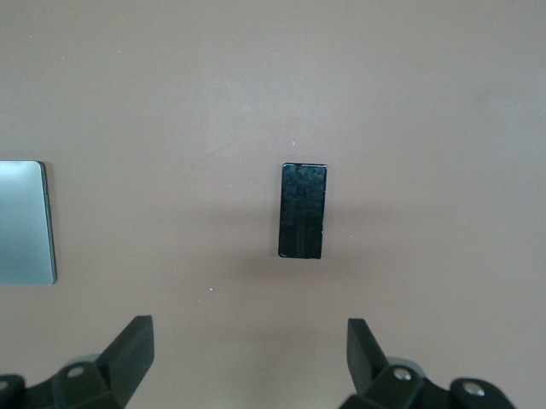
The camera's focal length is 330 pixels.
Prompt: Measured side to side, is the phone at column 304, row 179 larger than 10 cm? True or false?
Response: false

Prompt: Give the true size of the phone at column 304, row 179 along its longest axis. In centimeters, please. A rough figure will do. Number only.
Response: 16

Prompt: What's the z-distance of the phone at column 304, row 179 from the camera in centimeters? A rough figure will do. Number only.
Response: 53

